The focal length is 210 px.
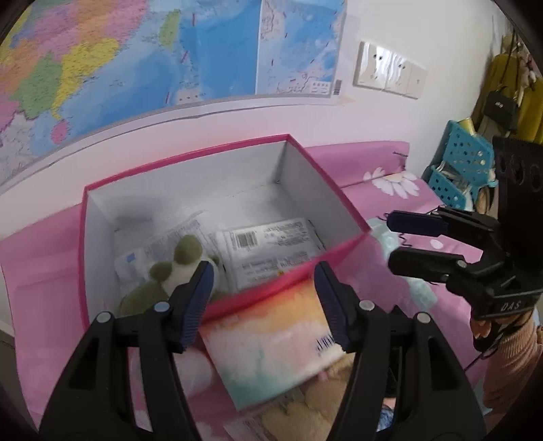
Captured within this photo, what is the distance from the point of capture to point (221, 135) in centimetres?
28.0

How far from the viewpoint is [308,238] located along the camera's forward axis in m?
0.279

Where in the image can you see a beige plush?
(305, 407)

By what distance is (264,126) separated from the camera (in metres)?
0.295

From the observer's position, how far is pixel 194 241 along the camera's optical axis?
0.190 meters

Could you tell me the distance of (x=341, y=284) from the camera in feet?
0.290

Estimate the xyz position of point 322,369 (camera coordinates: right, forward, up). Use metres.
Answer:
(0.053, 0.144, -0.142)

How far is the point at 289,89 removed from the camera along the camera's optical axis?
261 millimetres

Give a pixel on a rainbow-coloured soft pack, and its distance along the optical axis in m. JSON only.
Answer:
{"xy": [272, 339], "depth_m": 0.151}

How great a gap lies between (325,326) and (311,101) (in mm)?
305

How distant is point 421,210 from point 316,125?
273 mm

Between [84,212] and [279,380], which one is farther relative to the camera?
[84,212]

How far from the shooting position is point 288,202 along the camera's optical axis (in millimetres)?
323

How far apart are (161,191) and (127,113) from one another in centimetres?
11.3

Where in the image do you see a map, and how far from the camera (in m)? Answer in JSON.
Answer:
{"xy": [136, 61], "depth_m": 0.153}

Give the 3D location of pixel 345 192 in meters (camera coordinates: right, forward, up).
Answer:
(0.148, 0.357, 0.037)

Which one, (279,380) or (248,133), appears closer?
(279,380)

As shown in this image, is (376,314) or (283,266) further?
(283,266)

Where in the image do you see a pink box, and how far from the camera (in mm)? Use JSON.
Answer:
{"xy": [104, 184], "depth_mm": 193}

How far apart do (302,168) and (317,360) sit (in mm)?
228

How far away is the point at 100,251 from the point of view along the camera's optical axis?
18.4 cm
